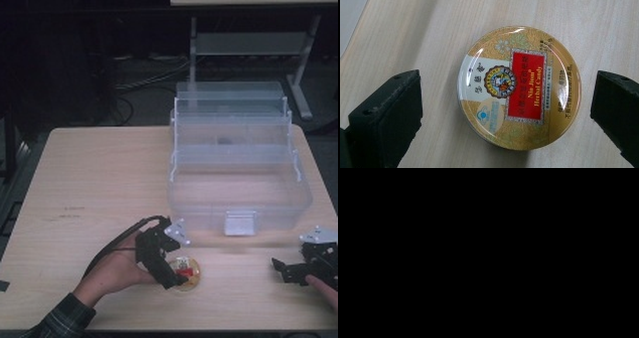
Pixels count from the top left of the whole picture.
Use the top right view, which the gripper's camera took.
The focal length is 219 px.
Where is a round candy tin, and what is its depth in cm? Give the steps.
Position in the image: (518, 87)
Endpoints: (458, 88), (580, 88)
Size in pixels = 580 - 458 = 122 px
Physical size: about 6.8 cm
Depth = focal length * physical size / size in pixels = 219 * 6.8 / 122 = 12.2 cm
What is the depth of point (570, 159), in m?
0.138
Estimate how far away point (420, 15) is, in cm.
15.3
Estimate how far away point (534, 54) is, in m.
0.126
